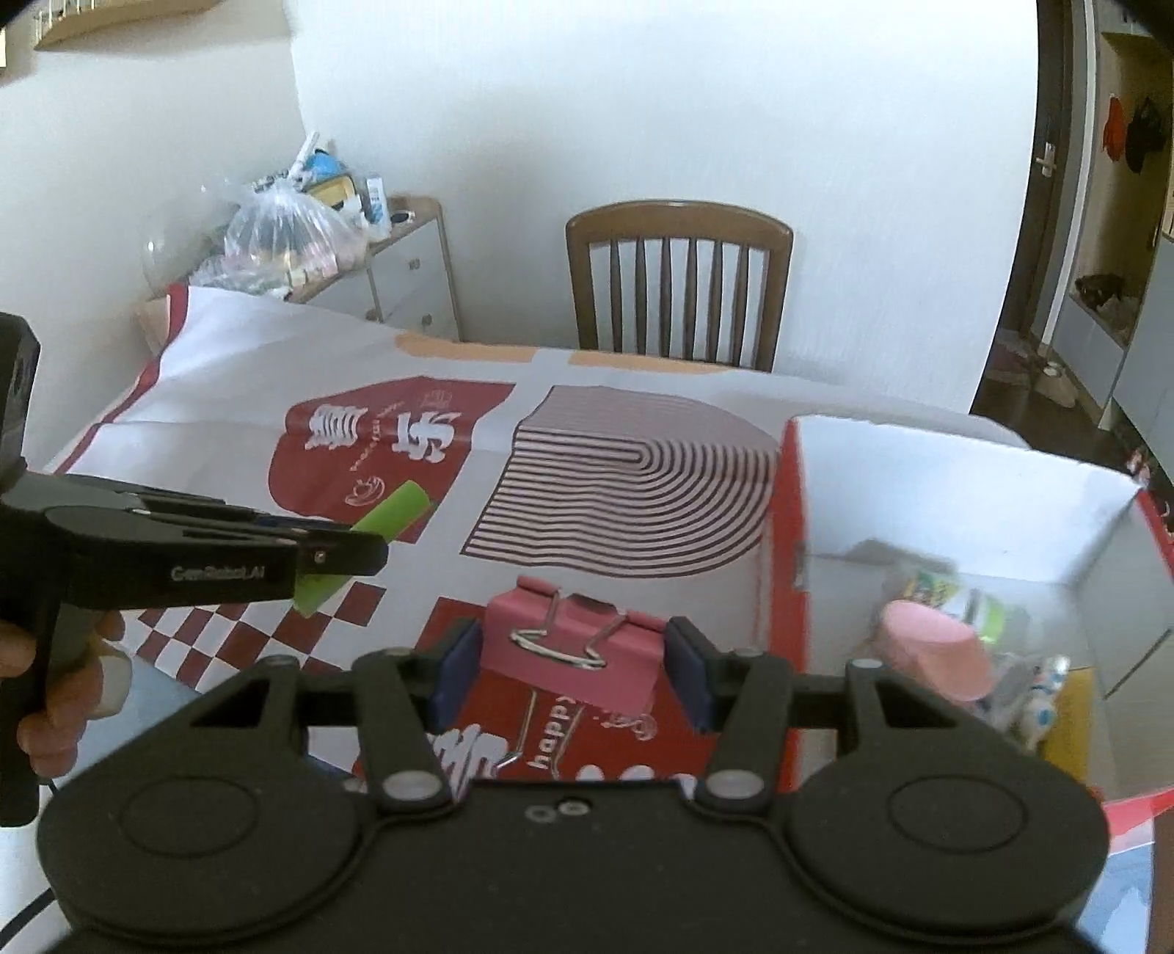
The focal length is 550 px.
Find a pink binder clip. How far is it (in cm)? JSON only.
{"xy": [577, 647], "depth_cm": 13.3}
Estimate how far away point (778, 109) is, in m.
0.790
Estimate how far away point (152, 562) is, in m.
0.111
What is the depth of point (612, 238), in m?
1.008
